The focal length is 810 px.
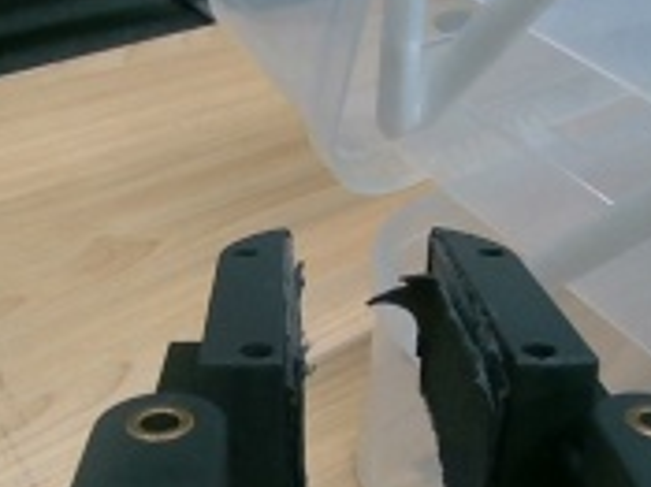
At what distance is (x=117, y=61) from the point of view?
510 mm

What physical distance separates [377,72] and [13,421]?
193 mm

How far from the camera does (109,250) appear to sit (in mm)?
375

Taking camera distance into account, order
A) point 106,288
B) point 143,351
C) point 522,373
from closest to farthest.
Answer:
point 522,373 → point 143,351 → point 106,288

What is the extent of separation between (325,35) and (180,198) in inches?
7.99

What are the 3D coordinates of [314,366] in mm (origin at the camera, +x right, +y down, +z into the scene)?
(-5, 51, 332)

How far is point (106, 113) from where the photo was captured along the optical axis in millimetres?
464

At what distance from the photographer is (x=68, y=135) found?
44.4 cm

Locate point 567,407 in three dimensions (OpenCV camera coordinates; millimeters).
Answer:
(24, 16, 80)

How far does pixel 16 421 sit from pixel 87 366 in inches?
1.43

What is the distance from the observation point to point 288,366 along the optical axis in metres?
0.09

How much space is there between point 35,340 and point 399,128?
0.655ft

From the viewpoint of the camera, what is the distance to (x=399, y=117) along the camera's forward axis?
7.99 inches

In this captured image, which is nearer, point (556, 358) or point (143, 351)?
point (556, 358)

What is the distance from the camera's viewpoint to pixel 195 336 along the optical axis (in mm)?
338

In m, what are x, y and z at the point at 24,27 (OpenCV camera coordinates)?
(-0.702, -0.499, 1.901)

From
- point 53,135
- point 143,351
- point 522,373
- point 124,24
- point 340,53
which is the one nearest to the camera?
point 522,373

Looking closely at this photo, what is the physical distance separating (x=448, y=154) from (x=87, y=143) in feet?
0.96

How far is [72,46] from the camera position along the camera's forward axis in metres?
1.85

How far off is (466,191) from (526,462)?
0.12 meters

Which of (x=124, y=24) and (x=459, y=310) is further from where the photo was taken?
(x=124, y=24)

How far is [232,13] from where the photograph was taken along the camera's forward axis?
27.0 centimetres

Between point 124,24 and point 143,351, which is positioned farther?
point 124,24
